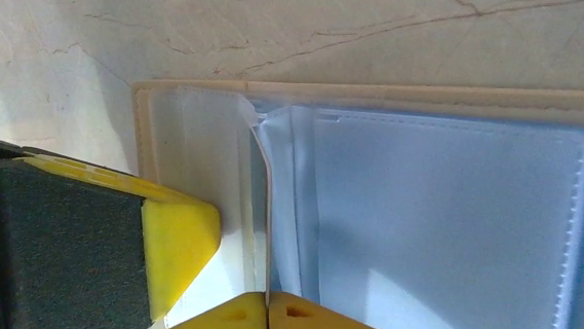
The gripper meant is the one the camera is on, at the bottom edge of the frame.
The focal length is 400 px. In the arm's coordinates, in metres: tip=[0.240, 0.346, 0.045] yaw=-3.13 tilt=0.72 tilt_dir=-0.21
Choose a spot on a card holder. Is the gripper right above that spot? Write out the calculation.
Card holder: pixel (450, 223)
Where the gripper would land: (332, 263)
Offset right in the image ≈ 0.029 m
Offset up in the image ≈ 0.022 m
Image right, in the arm's axes = (cos(yaw), sin(yaw)) = (cos(-3.13), sin(-3.13)) = (-1.000, -0.012)
Image up, in the arm's axes = (-sin(yaw), cos(yaw)) = (0.012, -1.000)
Move = offset right · image right + offset up · image up = 0.029 · (-1.000, -0.012) + 0.022 · (0.012, -1.000) = (-0.029, -0.022) m
Target = tip + move = (0.240, 0.346) + (-0.029, -0.022) = (0.211, 0.324) m
Distance to move = √((-0.029)² + (-0.022)²) = 0.036 m
Lined up (within 0.02 m)? 0.036 ≥ 0.02, so no
